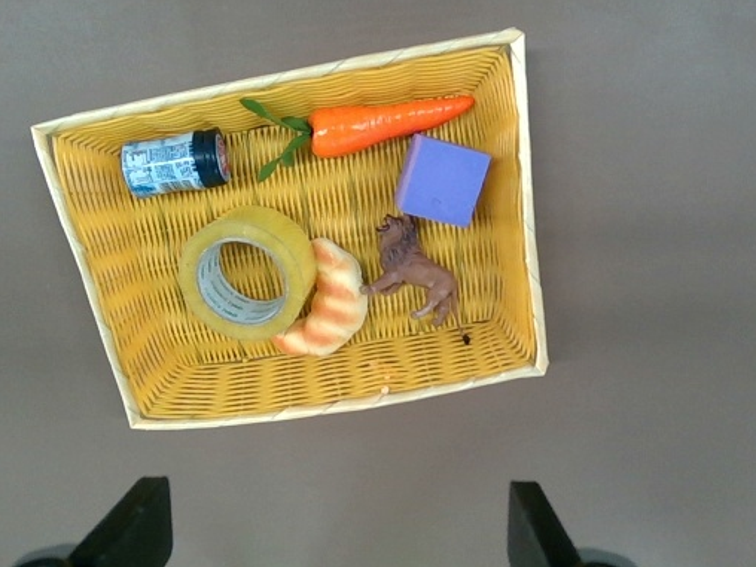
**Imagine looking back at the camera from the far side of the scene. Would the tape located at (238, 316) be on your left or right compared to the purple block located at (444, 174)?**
Right.

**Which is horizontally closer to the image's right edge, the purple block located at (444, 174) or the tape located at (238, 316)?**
The purple block.

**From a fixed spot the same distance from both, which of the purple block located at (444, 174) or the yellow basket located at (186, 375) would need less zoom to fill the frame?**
The yellow basket.

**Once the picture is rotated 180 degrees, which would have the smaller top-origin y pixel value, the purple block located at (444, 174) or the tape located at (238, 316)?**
The tape.

